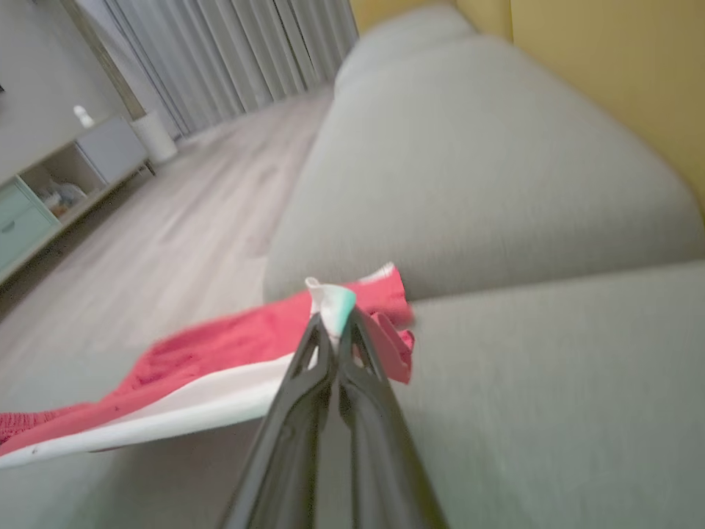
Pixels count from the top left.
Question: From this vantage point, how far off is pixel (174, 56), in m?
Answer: 3.29 m.

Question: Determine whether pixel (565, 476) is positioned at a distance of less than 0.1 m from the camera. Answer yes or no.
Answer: no

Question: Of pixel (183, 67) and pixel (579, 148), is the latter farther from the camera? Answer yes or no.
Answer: no

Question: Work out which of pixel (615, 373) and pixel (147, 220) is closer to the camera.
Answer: The closer one is pixel (615, 373).

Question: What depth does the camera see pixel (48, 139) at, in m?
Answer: Close to 2.37 m.

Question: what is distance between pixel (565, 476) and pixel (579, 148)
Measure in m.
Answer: ~0.45 m

